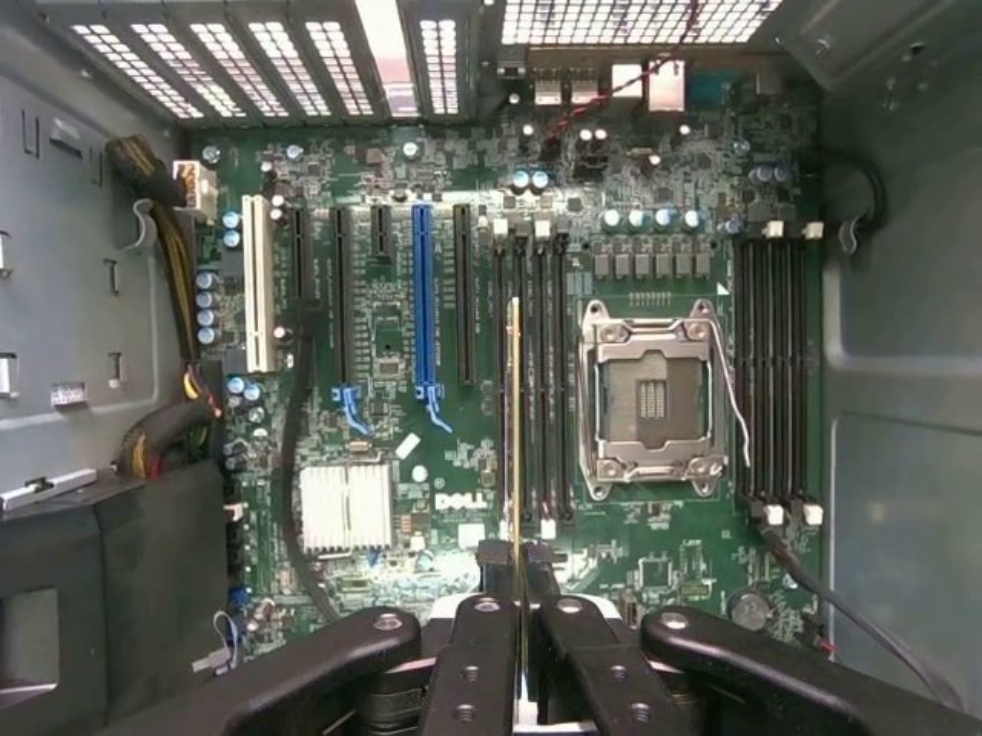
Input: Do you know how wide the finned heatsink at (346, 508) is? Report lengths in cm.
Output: Around 4.5 cm
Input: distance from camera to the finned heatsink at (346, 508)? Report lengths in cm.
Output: Around 30.4 cm
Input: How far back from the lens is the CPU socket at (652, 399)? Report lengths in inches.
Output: Around 12.2 in
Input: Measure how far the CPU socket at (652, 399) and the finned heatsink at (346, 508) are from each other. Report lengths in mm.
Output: Around 166 mm
